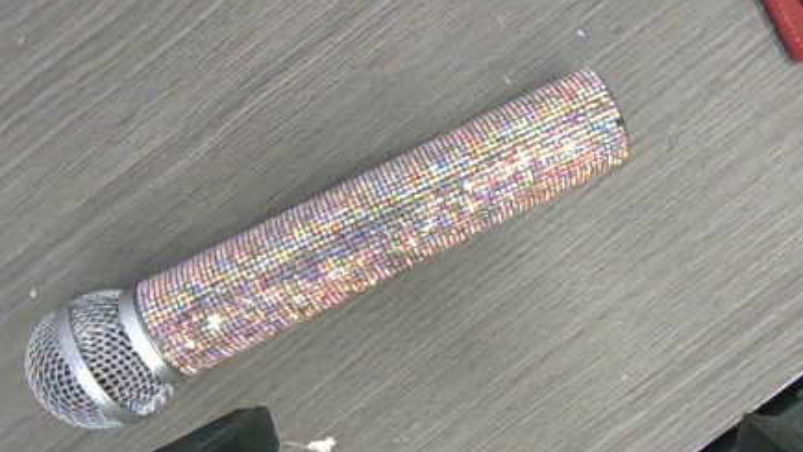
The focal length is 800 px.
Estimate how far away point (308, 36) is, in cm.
30.7
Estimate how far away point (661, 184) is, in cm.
33.0
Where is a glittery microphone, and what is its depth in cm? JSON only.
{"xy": [123, 341], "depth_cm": 27.4}
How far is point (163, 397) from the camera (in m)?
0.293
